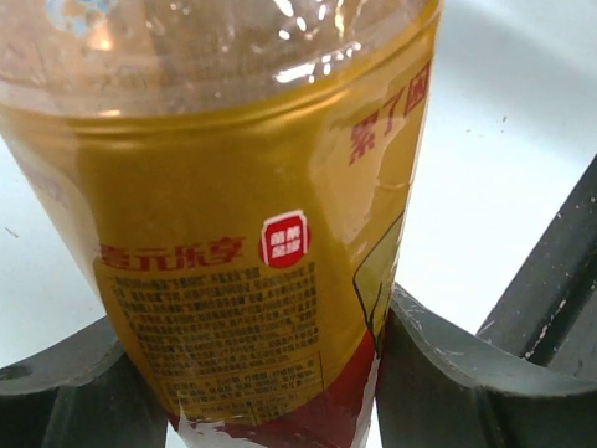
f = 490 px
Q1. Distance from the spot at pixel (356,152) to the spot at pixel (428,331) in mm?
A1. 51

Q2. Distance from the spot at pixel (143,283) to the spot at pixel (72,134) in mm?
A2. 25

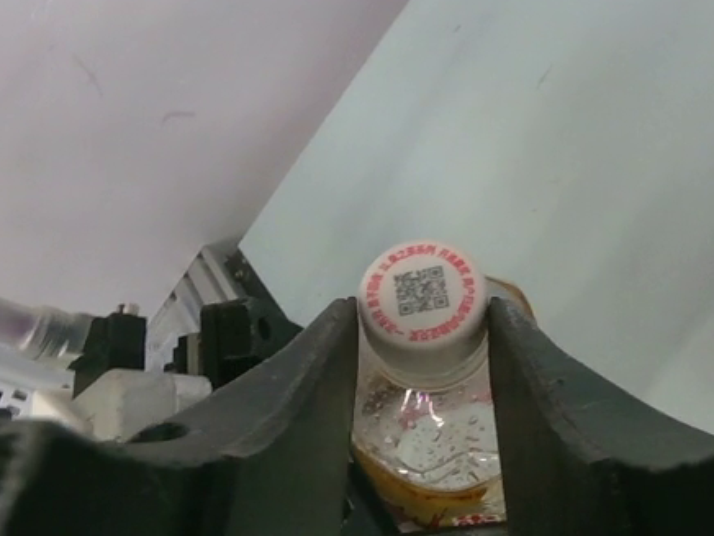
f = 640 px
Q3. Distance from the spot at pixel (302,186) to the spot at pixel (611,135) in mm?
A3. 351

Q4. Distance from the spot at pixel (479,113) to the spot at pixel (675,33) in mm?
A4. 172

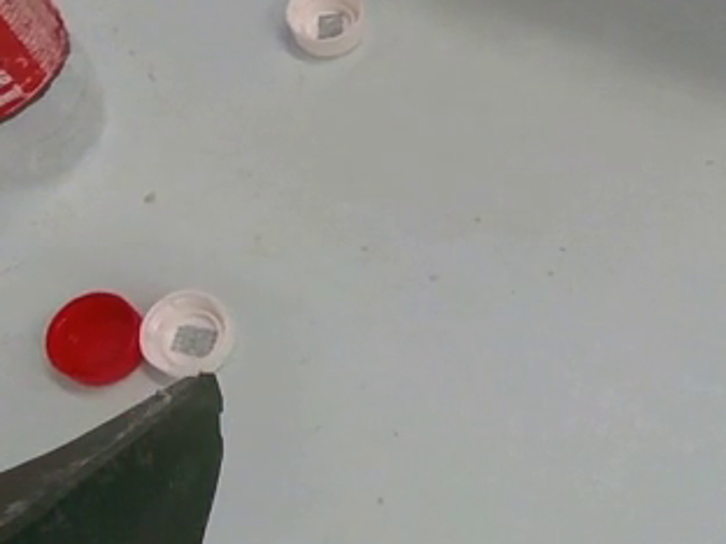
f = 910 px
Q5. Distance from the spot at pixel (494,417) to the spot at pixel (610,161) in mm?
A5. 108

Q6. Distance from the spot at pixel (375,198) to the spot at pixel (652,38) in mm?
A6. 130

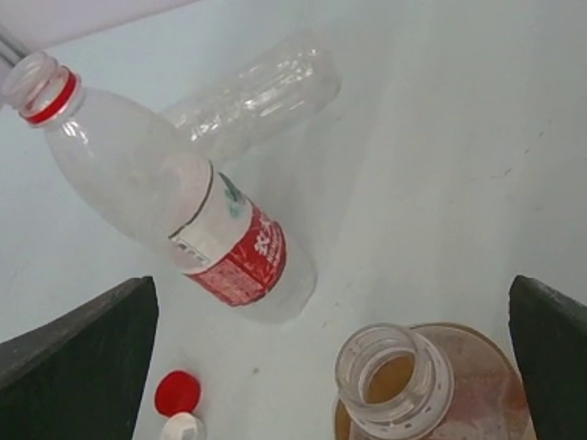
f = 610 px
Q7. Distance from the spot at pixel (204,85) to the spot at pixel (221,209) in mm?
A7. 332

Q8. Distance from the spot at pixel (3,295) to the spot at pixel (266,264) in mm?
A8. 369

